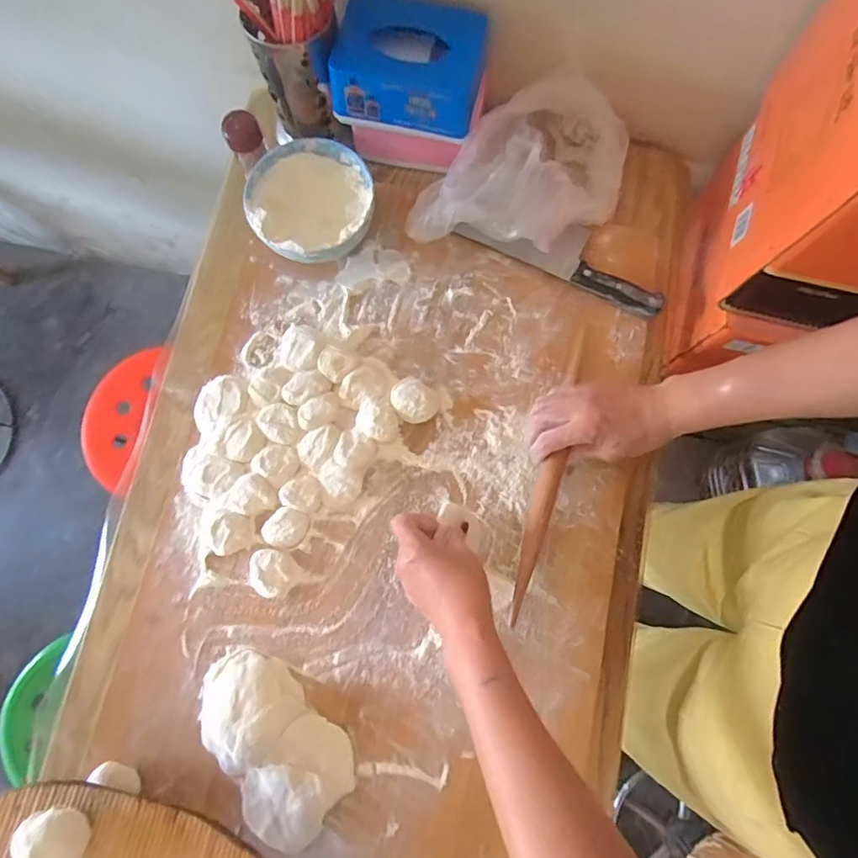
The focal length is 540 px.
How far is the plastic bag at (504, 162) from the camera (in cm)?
64.0
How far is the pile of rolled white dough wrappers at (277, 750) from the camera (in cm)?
53.9
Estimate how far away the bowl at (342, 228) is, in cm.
64.5
